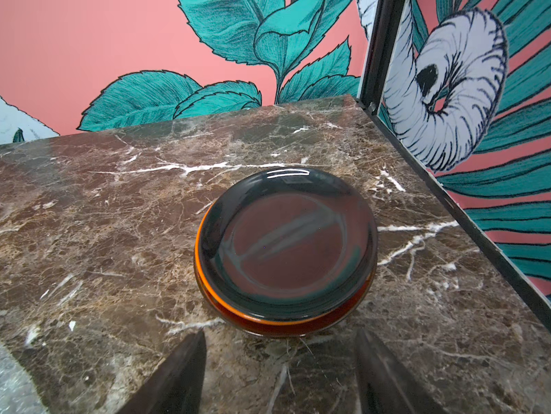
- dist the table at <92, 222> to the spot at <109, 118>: 250 millimetres
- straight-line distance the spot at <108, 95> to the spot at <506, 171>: 571 millimetres
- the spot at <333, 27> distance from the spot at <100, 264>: 457 millimetres
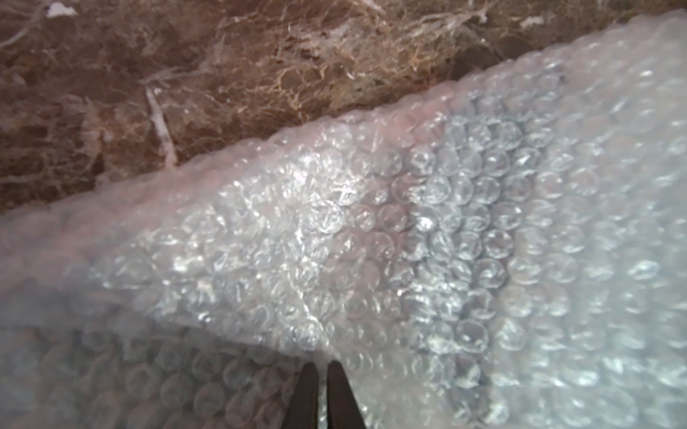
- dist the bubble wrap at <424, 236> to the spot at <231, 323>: 76 millimetres
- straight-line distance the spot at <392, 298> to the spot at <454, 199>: 42 millimetres
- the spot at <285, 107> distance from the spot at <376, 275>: 73 millimetres
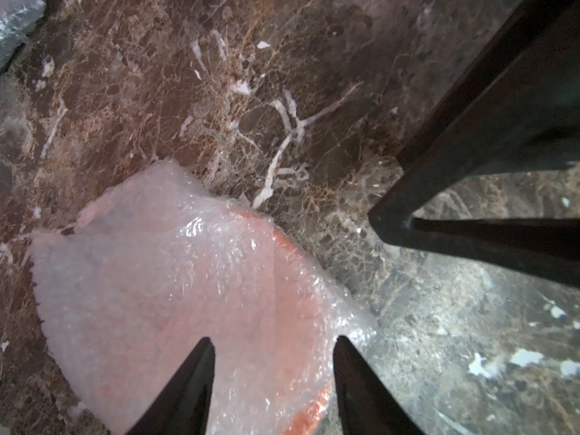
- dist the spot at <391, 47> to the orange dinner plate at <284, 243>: 134 millimetres
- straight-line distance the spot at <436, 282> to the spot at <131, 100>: 239 millimetres
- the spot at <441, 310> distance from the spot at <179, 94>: 217 millimetres
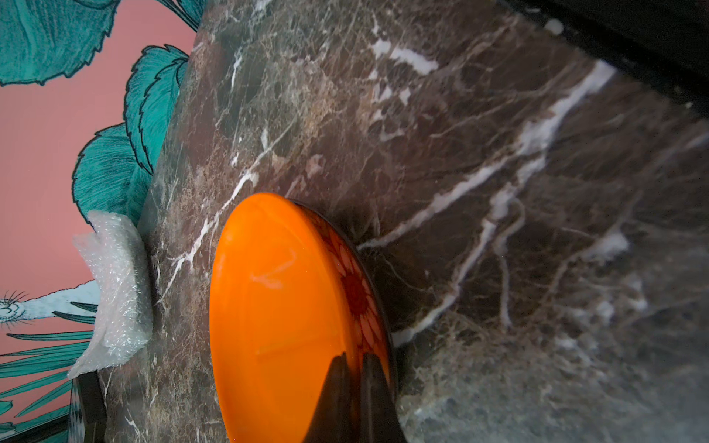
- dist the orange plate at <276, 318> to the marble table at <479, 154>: 140 millimetres
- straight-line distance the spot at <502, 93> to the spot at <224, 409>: 226 millimetres
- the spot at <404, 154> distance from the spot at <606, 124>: 69 millimetres
